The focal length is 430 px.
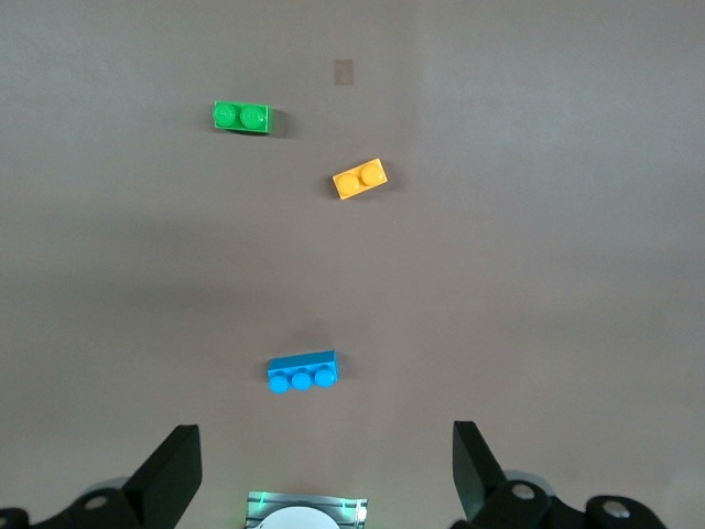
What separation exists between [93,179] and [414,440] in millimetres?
599

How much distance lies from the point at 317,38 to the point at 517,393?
0.580 meters

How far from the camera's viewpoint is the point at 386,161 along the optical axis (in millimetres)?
563

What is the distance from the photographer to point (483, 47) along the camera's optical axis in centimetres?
53.1

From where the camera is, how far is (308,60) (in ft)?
1.733

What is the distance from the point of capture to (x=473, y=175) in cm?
57.1

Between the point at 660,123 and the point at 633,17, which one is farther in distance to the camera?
the point at 660,123

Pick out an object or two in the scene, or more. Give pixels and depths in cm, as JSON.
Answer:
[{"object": "yellow block", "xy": [360, 179], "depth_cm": 52.8}]

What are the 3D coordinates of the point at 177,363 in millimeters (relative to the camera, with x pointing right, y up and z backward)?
(-263, -139, -628)

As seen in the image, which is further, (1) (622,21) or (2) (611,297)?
(2) (611,297)

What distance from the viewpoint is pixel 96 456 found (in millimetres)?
665

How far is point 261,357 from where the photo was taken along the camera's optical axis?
0.631 m

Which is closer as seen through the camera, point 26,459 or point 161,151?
point 161,151

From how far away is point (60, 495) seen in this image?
68.0cm

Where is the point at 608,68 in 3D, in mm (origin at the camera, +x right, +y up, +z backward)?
(324, 257, -542)

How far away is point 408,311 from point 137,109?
0.448 meters

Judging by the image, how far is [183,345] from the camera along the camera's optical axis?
0.621 metres

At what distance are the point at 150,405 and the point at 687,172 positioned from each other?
33.09 inches
